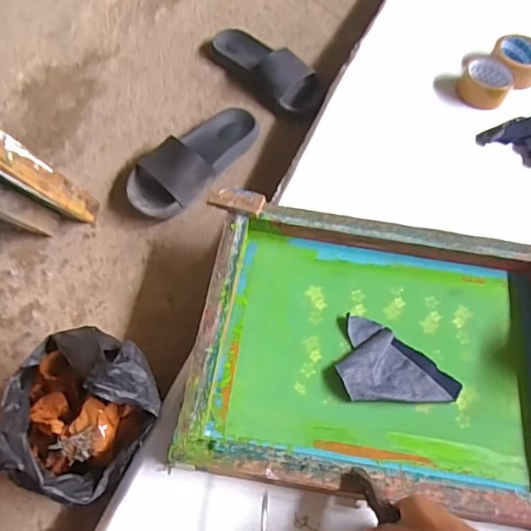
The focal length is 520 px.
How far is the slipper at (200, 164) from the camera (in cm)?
88.1
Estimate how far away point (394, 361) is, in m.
0.650
